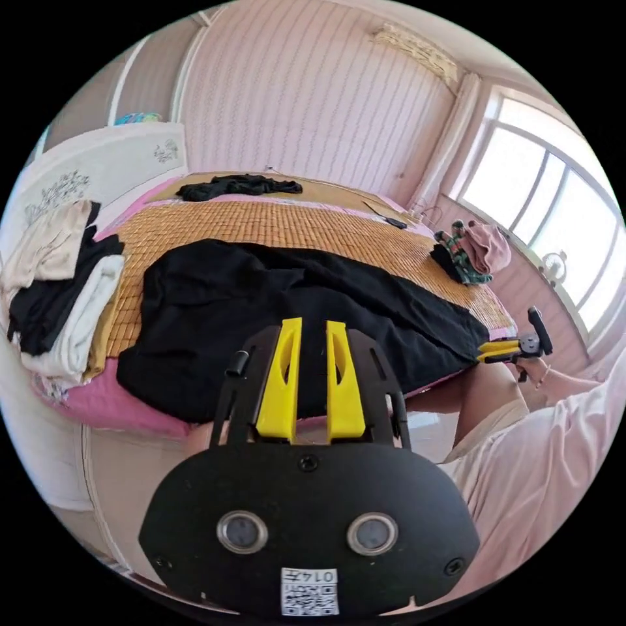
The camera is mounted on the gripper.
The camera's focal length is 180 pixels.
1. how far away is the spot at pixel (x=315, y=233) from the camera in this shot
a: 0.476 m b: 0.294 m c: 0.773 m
c
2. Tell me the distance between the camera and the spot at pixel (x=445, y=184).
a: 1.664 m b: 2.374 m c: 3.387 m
a
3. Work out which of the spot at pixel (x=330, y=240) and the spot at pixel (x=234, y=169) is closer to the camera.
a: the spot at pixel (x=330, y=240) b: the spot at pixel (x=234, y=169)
a
